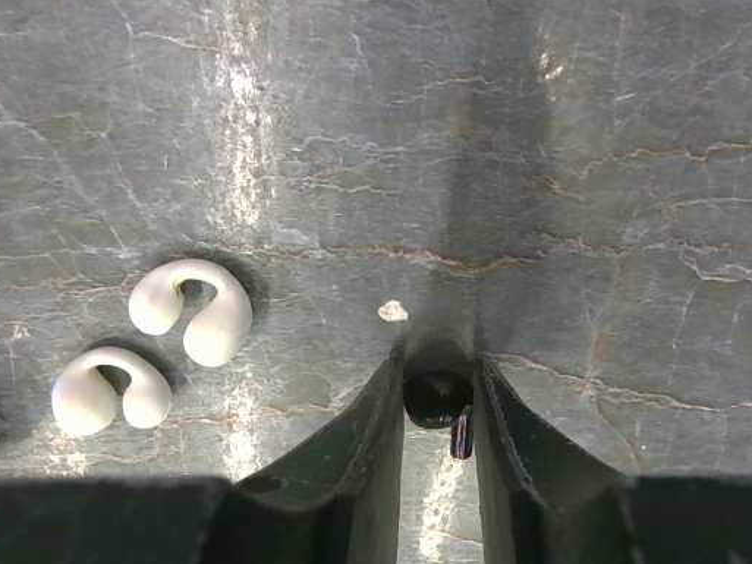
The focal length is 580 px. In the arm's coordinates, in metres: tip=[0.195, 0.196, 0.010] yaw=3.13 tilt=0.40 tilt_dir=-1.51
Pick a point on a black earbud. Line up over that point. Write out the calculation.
Black earbud: pixel (439, 399)
Going straight down, the gripper lands at: (439, 372)
Error right in the picture ≈ 0.000 m
Error up in the picture ≈ -0.007 m
Picture right, in the arm's axes = (cos(yaw), sin(yaw)) = (cos(3.13), sin(3.13)) = (-1.000, 0.012)
Picture up, in the arm's axes = (-sin(yaw), cos(yaw)) = (-0.012, -1.000)
Move = error right · picture right + error up · picture up = 0.000 · (-1.000, 0.012) + (-0.007) · (-0.012, -1.000) = (0.000, 0.007) m
New position = tip + move = (0.195, 0.196) + (0.000, 0.007) = (0.195, 0.203) m
Distance to move = √(0.000² + 0.007²) = 0.007 m
Lined up already (within 0.02 m)? 0.007 < 0.02, so yes
